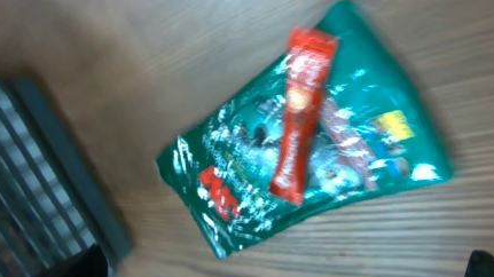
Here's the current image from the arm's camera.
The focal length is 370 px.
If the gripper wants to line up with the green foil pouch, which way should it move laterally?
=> right
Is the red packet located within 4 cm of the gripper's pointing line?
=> Yep
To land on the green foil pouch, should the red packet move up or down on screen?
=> down
